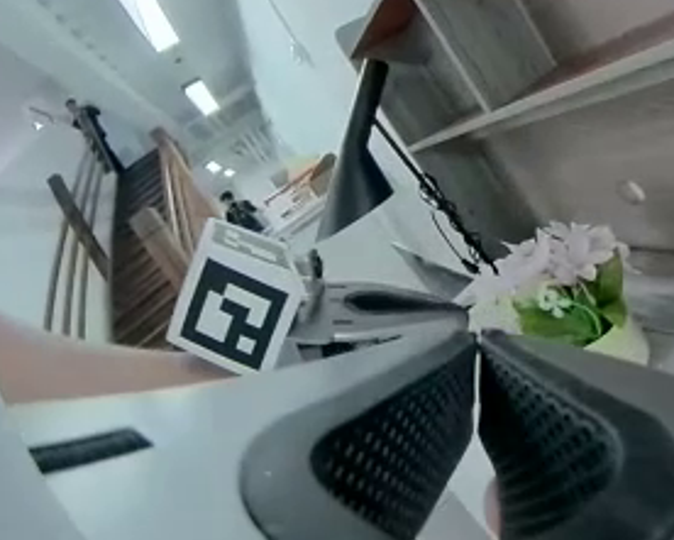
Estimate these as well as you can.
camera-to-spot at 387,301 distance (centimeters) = 30.7
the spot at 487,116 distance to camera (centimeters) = 38.5
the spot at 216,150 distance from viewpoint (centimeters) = 465.9
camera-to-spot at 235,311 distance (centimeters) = 23.2
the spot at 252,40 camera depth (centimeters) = 245.4
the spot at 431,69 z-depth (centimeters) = 63.1
